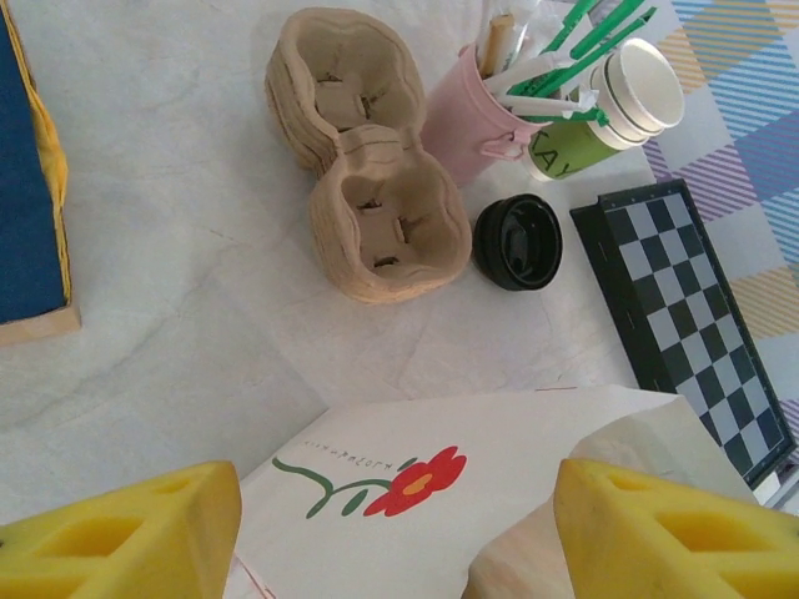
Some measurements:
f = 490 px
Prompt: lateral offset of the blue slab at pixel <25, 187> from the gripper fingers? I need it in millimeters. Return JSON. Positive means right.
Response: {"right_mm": -214}

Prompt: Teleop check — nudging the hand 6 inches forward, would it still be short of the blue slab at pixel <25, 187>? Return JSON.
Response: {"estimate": true}

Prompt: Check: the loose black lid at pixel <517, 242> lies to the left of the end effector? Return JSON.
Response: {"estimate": false}

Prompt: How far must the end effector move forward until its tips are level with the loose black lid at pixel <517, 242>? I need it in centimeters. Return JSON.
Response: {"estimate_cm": 38.0}

